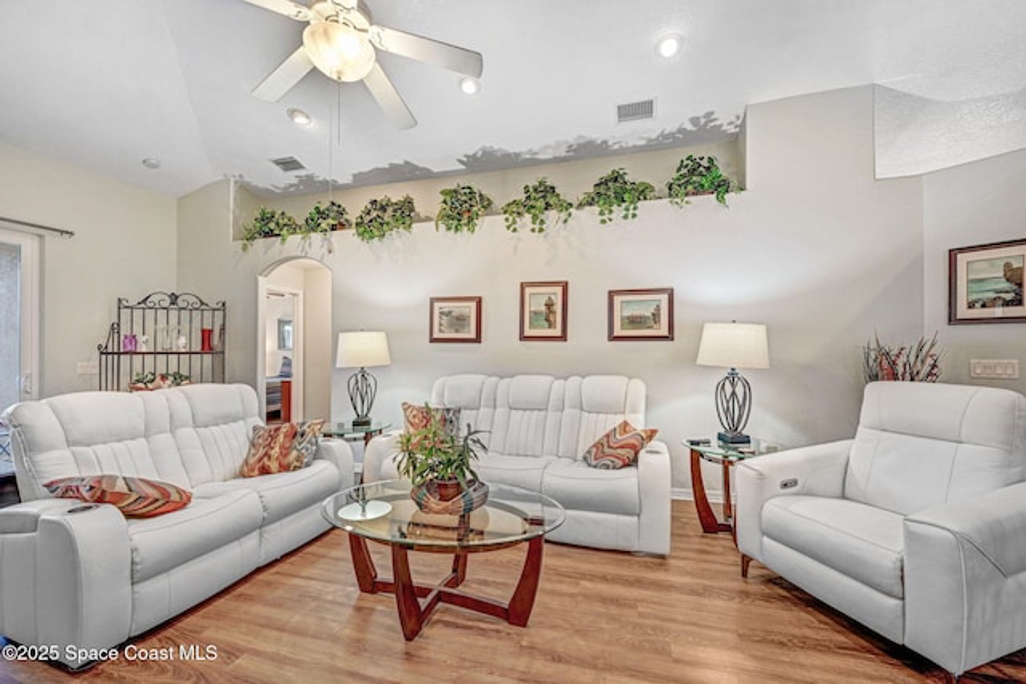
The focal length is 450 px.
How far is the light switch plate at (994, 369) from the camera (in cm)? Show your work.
Endpoints: (969, 369), (1020, 369)
Physical span ≈ 32.6 cm
Span in the image = 1020 − 969 = 51 px
Distance = focal length × physical span ÷ span in the image = 450 × 32.6 ÷ 51 = 287.6 cm
